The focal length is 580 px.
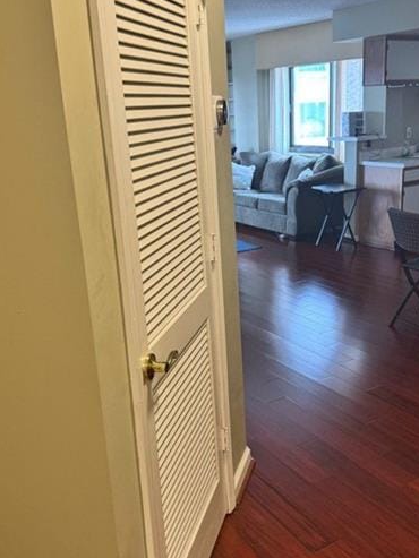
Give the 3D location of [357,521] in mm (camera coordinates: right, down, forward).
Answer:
(563, 924, 2194)

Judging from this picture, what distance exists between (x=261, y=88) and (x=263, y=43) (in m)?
0.59

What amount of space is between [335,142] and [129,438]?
6.55 meters

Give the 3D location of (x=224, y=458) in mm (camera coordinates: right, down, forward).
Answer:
(58, 674, 2177)

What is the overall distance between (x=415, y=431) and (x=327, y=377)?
70 cm

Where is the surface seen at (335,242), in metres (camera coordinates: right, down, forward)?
(1.43, -0.41, 6.56)

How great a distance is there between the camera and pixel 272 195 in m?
7.12

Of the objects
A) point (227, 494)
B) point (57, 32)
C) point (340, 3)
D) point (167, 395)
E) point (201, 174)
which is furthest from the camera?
point (340, 3)

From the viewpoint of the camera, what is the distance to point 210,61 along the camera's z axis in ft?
6.36

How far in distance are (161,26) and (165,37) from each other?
4 centimetres

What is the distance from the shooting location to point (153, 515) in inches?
58.7

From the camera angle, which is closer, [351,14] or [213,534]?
[213,534]

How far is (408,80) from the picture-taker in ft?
19.1

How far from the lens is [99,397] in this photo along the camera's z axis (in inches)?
48.6

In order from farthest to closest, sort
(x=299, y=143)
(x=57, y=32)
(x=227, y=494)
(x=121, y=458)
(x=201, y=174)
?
(x=299, y=143) → (x=227, y=494) → (x=201, y=174) → (x=121, y=458) → (x=57, y=32)

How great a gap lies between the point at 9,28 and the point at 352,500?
2046mm

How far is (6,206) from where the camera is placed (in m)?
1.19

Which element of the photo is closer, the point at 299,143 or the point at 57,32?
the point at 57,32

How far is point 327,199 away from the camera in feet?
21.4

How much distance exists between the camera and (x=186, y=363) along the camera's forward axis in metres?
1.77

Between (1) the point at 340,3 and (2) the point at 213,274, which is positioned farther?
(1) the point at 340,3

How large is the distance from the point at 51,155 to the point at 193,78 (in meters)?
0.80

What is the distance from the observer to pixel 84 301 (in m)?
1.19
